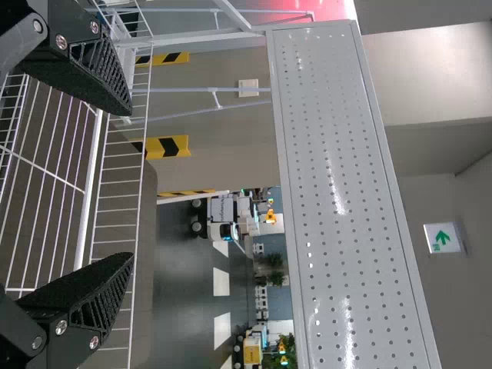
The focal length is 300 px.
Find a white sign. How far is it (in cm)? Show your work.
Location: (443, 237)
Edge pixels: (426, 240), (458, 236)
Apparent size = √((458 - 426)² + (240 - 236)²) = 32 px
True size ≈ 23.4 cm
Distance from the camera = focal length · true size / apparent size = 300 · 23.4 / 32 = 219.4 cm
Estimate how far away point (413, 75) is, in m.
1.738
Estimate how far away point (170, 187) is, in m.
2.309
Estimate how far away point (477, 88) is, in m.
1.663
